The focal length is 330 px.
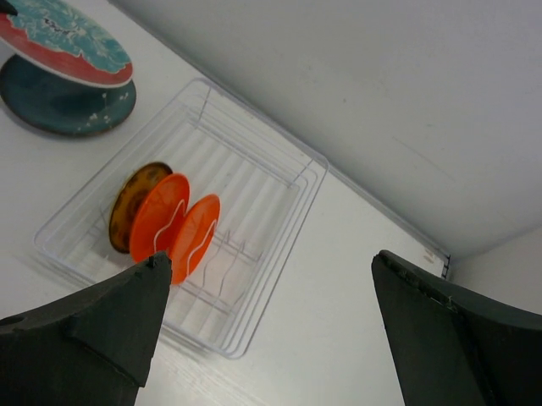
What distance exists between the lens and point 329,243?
0.715 m

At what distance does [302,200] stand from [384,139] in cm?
22.4

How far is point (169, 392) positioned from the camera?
1.592 ft

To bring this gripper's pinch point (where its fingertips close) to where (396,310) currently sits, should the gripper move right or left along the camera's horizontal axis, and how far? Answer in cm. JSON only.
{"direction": "right", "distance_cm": 4.7}

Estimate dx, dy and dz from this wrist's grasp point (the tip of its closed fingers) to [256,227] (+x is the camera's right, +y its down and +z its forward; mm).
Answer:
(-31, 24, 511)

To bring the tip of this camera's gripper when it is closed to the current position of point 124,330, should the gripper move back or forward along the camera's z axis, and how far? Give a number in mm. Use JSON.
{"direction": "back", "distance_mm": 46}

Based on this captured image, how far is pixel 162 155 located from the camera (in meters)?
0.647

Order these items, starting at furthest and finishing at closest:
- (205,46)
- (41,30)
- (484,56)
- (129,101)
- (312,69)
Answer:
(205,46) > (312,69) > (129,101) > (484,56) > (41,30)

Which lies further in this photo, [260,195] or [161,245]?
[260,195]

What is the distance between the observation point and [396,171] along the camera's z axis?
0.778 m

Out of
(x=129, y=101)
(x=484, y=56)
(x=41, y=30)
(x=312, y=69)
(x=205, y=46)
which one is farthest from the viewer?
(x=205, y=46)

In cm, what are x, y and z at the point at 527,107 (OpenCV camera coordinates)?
(43.9, -16.5, 57.2)

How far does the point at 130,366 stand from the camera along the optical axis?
0.106m

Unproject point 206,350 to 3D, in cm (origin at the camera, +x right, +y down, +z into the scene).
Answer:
(-10.6, 23.3, 53.0)

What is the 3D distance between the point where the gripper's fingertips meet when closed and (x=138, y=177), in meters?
0.382

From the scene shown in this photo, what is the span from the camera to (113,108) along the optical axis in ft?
2.017

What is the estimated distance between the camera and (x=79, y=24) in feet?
1.792

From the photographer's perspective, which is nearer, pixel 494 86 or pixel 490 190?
pixel 494 86

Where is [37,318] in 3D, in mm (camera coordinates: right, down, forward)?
(-54, 27, 77)

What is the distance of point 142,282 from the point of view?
0.117 meters

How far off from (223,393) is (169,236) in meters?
0.258

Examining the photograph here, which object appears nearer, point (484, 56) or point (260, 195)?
point (484, 56)

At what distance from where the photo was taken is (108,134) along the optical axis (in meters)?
0.620

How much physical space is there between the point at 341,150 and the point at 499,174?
0.331m

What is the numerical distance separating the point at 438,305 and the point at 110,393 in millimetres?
94

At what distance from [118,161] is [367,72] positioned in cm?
50.1

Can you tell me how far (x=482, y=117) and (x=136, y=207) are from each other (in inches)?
24.46
